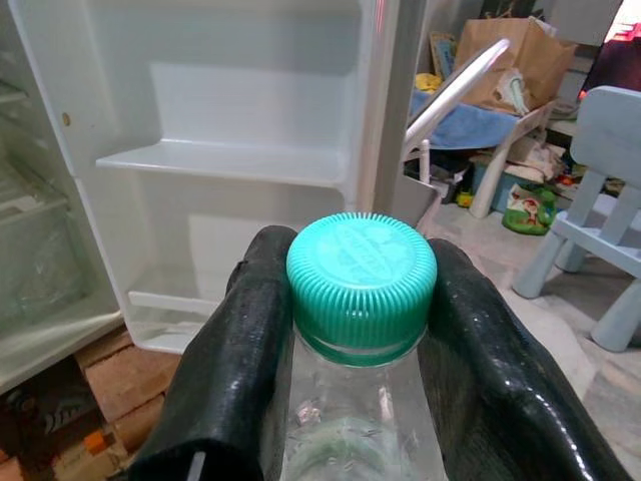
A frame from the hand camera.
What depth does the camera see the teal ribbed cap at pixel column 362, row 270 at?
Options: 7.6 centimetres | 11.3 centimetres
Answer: 7.6 centimetres
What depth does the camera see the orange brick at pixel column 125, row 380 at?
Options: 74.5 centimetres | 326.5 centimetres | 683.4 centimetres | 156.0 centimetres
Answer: 74.5 centimetres
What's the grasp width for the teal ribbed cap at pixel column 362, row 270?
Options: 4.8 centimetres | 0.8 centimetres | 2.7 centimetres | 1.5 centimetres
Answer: 2.7 centimetres
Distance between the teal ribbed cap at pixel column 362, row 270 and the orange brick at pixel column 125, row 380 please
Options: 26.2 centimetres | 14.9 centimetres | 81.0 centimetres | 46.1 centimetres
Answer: 81.0 centimetres
